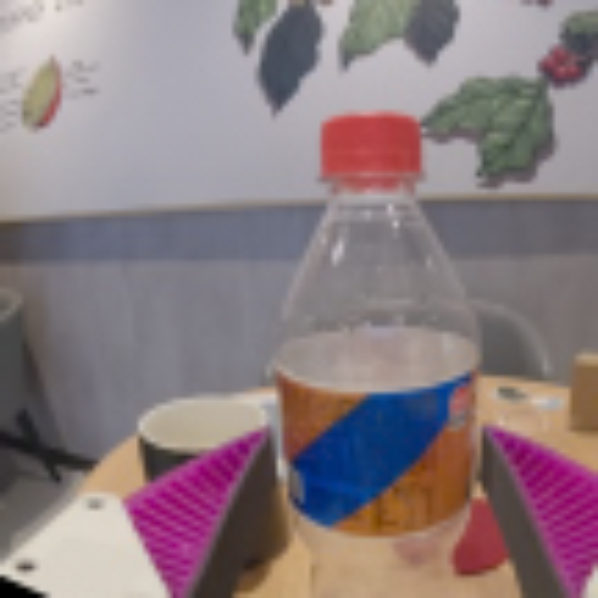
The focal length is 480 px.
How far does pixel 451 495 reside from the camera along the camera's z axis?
136mm

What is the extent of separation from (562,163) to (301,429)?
1.321m

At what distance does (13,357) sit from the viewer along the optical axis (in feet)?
4.908

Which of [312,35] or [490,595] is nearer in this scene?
[490,595]

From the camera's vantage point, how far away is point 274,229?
1415 millimetres

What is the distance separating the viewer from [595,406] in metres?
0.403

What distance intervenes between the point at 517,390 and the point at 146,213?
4.170 ft

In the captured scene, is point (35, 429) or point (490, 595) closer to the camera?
point (490, 595)

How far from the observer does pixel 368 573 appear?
14.2 cm

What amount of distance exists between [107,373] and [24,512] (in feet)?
2.262

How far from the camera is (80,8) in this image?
1406 mm

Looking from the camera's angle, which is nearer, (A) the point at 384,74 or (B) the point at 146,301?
(A) the point at 384,74

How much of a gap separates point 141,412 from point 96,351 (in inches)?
10.52

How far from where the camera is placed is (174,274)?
151.6cm

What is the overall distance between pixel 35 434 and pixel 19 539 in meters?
0.472

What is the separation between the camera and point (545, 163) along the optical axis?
1.178 m

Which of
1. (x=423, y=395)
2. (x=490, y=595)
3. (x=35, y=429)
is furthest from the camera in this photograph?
(x=35, y=429)

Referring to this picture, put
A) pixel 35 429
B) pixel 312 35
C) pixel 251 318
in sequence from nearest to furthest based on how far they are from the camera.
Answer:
pixel 312 35
pixel 251 318
pixel 35 429

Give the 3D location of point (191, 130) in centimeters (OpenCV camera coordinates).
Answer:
(-34.0, -49.9, 138.5)

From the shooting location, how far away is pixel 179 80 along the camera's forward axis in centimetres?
136.5

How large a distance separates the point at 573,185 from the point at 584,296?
13.12 inches

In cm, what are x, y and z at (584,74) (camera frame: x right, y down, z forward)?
(79.8, -63.6, 109.9)

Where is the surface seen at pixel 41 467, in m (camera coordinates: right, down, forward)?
(-1.174, 0.766, 1.834)
